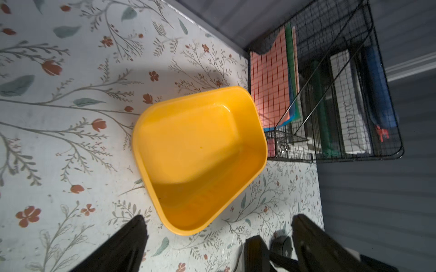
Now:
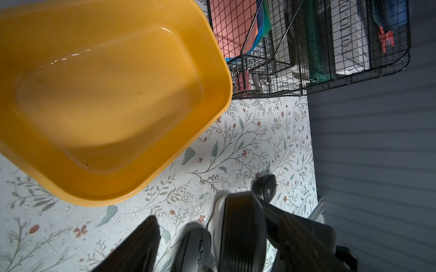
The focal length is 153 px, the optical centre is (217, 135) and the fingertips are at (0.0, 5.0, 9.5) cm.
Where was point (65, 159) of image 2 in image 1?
[150, 191]
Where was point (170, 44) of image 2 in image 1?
[225, 116]
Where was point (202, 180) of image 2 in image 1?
[231, 229]
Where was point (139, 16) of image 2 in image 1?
[212, 98]
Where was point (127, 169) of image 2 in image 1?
[184, 208]
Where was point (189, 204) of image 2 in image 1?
[219, 252]
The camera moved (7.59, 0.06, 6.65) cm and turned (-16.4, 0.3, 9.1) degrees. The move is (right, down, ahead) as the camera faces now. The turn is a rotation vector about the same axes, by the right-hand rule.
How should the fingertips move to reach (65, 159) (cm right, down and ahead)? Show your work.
Same point in image 1: (150, 191)
Lens distortion: small
Corrected for the turn = (150, 191) rotated by (16.4, -0.3, -9.1) degrees = (159, 154)
Disparity in x = 159 - 65 = 94 px
Pixels from centre = 159 - 217 = -58 px
Depth = (focal length · move right - pixels from centre · move ahead) / disparity = (153 · 7.59 - (-58) · 6.65) / 94 = (1161.27 - (-385.7)) / 94 = 1546.97 / 94 = 16.5 cm
Right of the camera ≈ -16.5 cm
Down from the camera ≈ 2.4 cm
From the fingertips = (right, down, depth) - fingertips = (-16.5, 2.4, 16.5) - (0.0, 5.0, 9.5) = (-16.5, -2.6, 7.0) cm
Between the fingers? no
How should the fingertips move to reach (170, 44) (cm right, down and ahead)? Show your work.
Same point in image 1: (225, 116)
Lens distortion: small
Corrected for the turn = (225, 116) rotated by (16.4, -0.3, -9.1) degrees = (218, 68)
Disparity in x = 218 - 170 = 48 px
Pixels from centre = 218 - 217 = 1 px
Depth = (focal length · move right - pixels from centre · move ahead) / disparity = (153 · 7.59 - 1 · 6.65) / 48 = (1161.27 - 6.65) / 48 = 1154.62 / 48 = 24.1 cm
Right of the camera ≈ -7.4 cm
Down from the camera ≈ -13.6 cm
From the fingertips = (right, down, depth) - fingertips = (-7.4, -13.6, 24.1) - (0.0, 5.0, 9.5) = (-7.4, -18.6, 14.6) cm
Between the fingers? no
